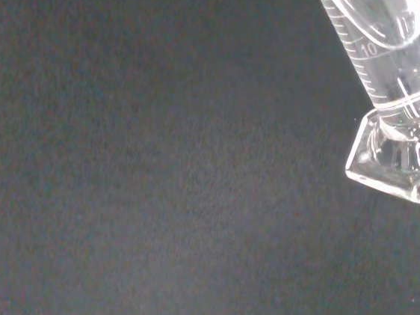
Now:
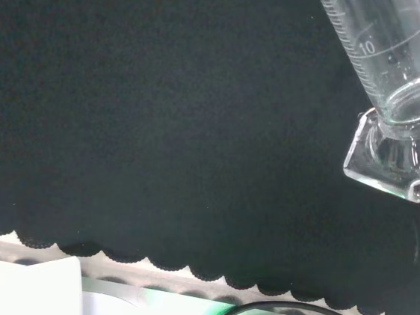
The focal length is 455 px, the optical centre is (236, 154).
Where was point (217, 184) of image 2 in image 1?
[239, 300]
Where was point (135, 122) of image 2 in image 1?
[155, 218]
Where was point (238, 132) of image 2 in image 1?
[266, 239]
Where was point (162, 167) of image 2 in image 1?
[178, 273]
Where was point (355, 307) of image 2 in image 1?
out of view
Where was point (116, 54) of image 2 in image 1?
[145, 143]
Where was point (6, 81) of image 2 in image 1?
[27, 164]
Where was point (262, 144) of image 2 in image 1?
[293, 256]
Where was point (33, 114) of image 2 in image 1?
[48, 201]
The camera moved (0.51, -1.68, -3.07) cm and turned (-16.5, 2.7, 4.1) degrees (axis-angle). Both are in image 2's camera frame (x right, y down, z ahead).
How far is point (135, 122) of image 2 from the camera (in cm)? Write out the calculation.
Match in image 1: (155, 218)
Lens distortion: small
Corrected for the turn = (155, 218) rotated by (16.5, -2.7, -4.1) degrees = (133, 93)
Parallax in y = 93 - 122 = -29 px
Pixels from centre = 93 - 154 = -61 px
Depth = (focal length * move down - pixels from centre * move ahead) / parallax = (455 * (-1.68) - (-61) * (-3.07)) / (-29) = (-764.4 - 187.27) / (-29) = -951.67 / (-29) = 32.8 cm
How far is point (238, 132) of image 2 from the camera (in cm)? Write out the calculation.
Match in image 1: (266, 239)
Lens distortion: small
Corrected for the turn = (266, 239) rotated by (16.5, -2.7, -4.1) degrees = (245, 105)
Parallax in y = 105 - 132 = -27 px
Pixels from centre = 105 - 154 = -49 px
Depth = (focal length * move down - pixels from centre * move ahead) / parallax = (455 * (-1.68) - (-49) * (-3.07)) / (-27) = (-764.4 - 150.43) / (-27) = -914.83 / (-27) = 33.9 cm
